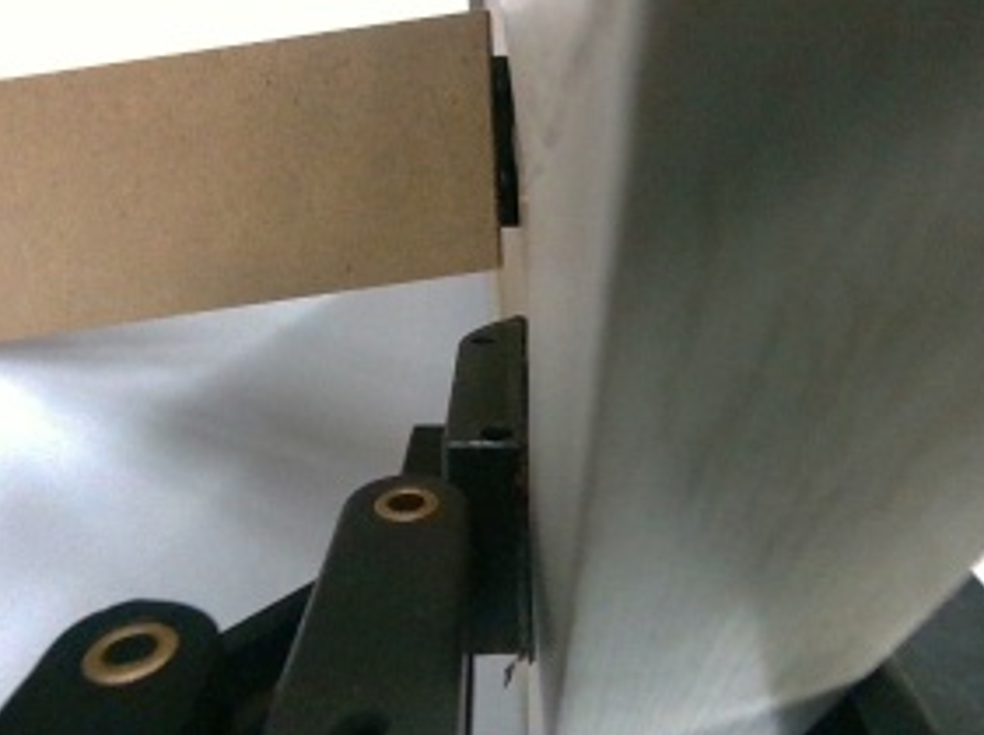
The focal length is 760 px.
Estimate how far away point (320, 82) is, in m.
0.154
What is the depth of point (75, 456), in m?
0.190
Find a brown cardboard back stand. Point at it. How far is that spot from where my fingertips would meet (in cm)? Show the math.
Where the fingertips would meet: at (579, 411), depth: about 11.4 cm
Brown cardboard back stand: at (155, 187), depth: about 16.6 cm
Ahead = object depth - fingertip depth = 16.6 - 11.4 = 5.2 cm
Right of the fingertips: about -8.8 cm
Down from the fingertips: about -4.6 cm
Straight-line distance = sqrt(ahead^2 + right^2 + down^2) = sqrt(5.2^2 + (-8.8)^2 + (-4.6)^2) = 11.2 cm
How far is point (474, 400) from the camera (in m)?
0.096
